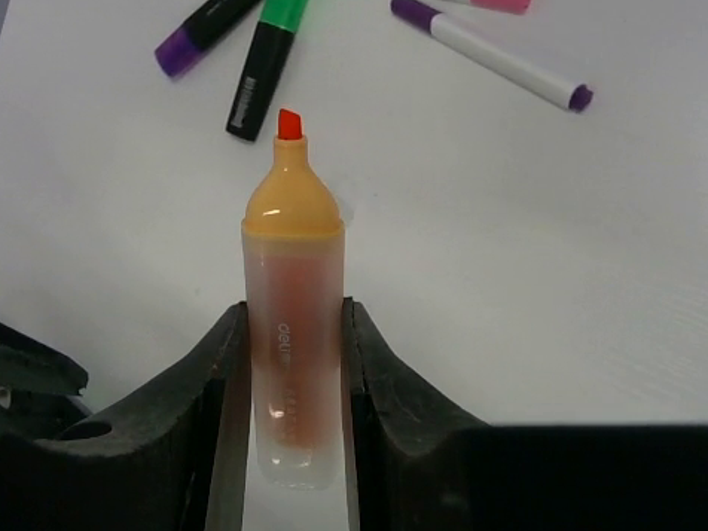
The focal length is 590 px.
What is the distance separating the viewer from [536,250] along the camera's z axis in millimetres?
294

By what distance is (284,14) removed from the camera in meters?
0.352

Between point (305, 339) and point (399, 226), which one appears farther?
point (399, 226)

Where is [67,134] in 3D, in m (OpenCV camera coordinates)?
(-0.238, -0.109, 0.470)

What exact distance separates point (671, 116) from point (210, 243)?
0.905 feet

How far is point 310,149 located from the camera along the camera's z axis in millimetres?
357

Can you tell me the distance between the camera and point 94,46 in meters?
0.455

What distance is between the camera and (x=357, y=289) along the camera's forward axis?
1.118 feet

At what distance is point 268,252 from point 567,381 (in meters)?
0.209

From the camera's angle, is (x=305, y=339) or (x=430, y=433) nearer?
(x=430, y=433)

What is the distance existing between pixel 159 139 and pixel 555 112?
273 mm

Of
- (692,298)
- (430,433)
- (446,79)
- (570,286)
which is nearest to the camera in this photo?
(430,433)

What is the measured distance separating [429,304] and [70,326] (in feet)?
1.007

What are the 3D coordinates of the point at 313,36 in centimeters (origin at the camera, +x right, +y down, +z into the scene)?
(-2.5, -14.2, 35.6)

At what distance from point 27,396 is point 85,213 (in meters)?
0.152

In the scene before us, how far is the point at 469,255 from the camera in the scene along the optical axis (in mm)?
310

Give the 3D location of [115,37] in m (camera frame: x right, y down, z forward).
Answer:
(-0.188, -0.179, 0.444)

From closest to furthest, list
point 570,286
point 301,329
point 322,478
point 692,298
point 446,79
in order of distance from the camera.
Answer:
point 301,329 < point 322,478 < point 692,298 < point 570,286 < point 446,79

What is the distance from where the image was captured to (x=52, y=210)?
1.571ft

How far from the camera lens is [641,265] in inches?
10.71

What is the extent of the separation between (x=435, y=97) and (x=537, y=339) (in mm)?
138

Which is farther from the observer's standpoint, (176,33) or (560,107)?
(176,33)

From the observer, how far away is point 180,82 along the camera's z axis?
409 millimetres
